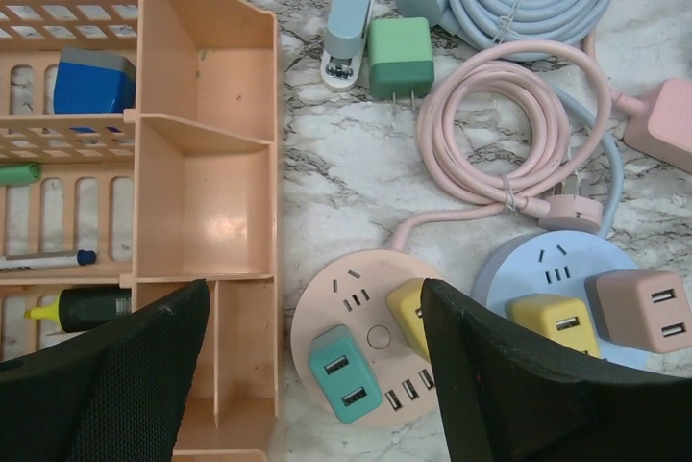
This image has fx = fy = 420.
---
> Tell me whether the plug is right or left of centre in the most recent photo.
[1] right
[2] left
[1] right
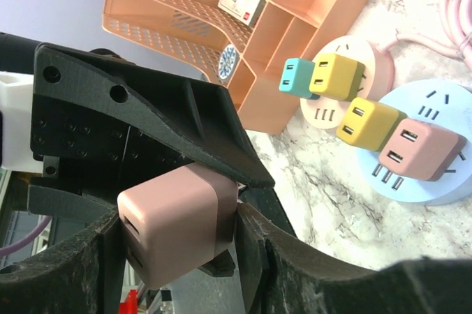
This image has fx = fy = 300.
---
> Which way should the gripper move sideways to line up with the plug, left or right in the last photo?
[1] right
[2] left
[1] right
